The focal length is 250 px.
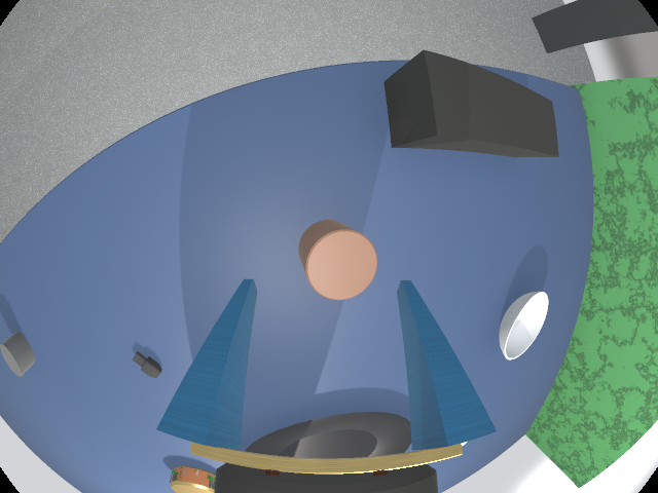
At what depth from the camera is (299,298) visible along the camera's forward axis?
7.42 inches

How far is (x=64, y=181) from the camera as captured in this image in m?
0.118

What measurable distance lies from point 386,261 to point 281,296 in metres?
0.088

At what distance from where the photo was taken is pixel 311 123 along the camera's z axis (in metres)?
0.160

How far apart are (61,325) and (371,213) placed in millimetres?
339

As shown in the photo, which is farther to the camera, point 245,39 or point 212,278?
point 245,39

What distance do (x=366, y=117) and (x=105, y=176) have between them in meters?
0.210

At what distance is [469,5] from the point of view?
2.887 ft

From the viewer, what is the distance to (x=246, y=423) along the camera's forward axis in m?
0.211

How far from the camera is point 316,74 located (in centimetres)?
15.1

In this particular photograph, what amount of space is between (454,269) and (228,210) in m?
0.206

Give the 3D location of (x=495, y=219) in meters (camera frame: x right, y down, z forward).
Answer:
(0.173, -0.028, 0.216)

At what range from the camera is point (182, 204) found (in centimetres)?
15.3

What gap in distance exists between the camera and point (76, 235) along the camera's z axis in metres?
0.132

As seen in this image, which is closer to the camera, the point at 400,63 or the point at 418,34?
the point at 400,63

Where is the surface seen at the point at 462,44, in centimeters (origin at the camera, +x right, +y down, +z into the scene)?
(78.2, -118.6, 95.0)
